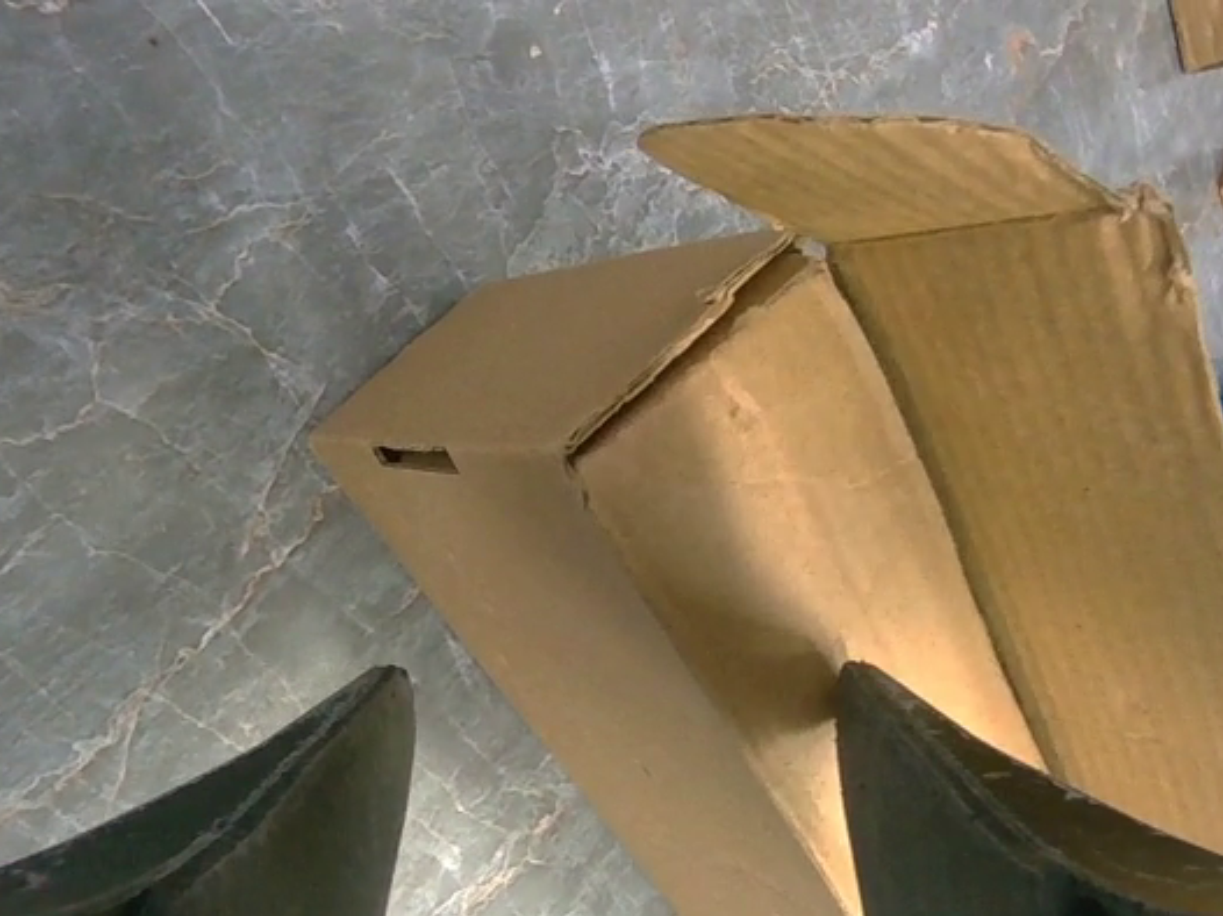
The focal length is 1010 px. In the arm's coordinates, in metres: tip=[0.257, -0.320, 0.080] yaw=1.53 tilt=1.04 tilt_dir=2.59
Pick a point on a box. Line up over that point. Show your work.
Box: at (887, 442)
Spot straight below the gripper: (618, 686)
Offset right in the image ≈ 0.027 m
Offset up in the image ≈ 0.035 m
Image right, in the arm's axes = (cos(yaw), sin(yaw)) = (cos(1.53), sin(1.53)) = (0.041, 0.999)
Image up, in the arm's axes = (-sin(yaw), cos(yaw)) = (-0.999, 0.041)
Move = offset right · image right + offset up · image up = 0.027 · (0.041, 0.999) + 0.035 · (-0.999, 0.041) = (-0.034, 0.028) m
Goal = tip + move = (0.257, -0.320) + (-0.034, 0.028) = (0.223, -0.292) m
Distance to move = √((-0.034)² + 0.028²) = 0.044 m
Lined up to begin with (within 0.02 m)? 0.044 ≥ 0.02, so no
